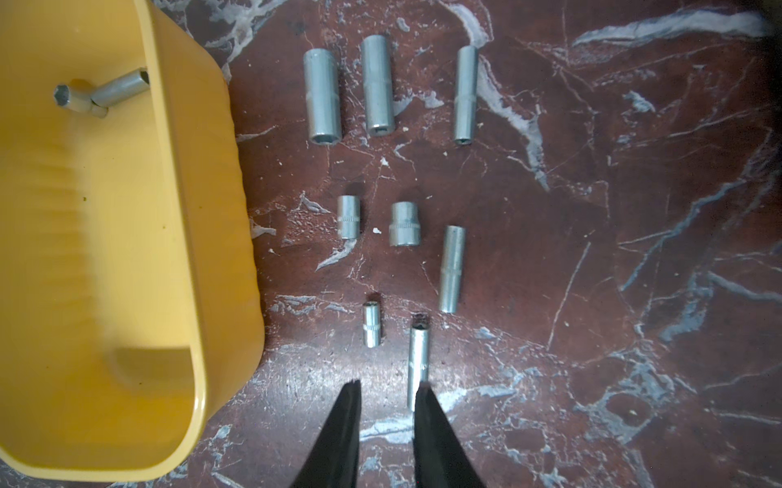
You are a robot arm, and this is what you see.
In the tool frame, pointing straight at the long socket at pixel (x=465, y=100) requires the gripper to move up.
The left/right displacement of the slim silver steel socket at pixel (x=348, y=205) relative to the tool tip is 2.3 cm left.
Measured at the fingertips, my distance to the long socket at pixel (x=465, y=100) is 14.1 cm.
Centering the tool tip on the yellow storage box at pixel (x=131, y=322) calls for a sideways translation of 19.7 cm left.
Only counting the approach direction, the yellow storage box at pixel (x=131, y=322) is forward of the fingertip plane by 9.8 cm.
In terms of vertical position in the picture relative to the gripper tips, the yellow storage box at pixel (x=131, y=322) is further up.
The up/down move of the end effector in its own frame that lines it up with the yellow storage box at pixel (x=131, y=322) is 5.9 cm down.
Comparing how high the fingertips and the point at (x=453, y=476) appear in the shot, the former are higher.
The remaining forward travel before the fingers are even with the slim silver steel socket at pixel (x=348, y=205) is 9.3 cm.
